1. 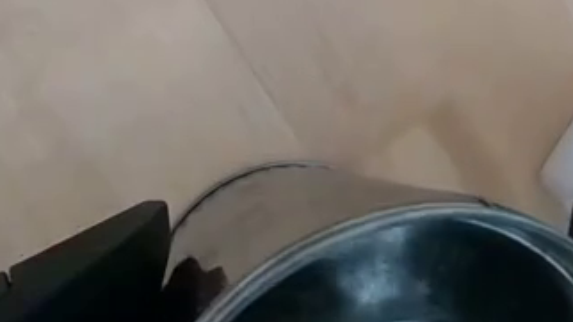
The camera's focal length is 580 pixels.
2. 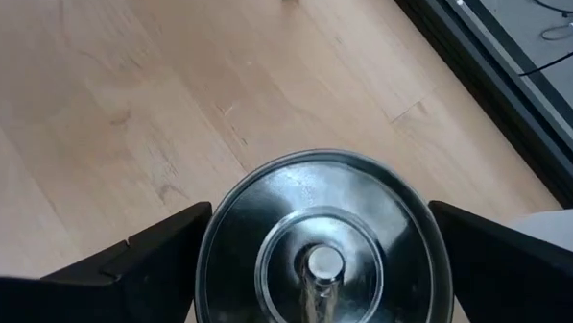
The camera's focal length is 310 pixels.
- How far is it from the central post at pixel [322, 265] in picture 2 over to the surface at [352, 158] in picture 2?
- 29mm
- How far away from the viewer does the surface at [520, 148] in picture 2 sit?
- 206mm
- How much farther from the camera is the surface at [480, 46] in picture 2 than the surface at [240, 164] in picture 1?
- 48mm
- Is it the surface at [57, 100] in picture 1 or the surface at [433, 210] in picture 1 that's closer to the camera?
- the surface at [433, 210] in picture 1
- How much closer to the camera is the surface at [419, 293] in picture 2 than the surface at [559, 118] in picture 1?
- 97mm
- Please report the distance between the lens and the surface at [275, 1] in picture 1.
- 152mm
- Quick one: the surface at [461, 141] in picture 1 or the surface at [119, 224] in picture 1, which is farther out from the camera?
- the surface at [461, 141] in picture 1
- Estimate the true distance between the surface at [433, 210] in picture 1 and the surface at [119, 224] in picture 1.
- 50mm
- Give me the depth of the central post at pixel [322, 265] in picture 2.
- 75mm
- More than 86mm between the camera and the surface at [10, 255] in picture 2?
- yes
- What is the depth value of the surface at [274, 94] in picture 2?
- 194mm
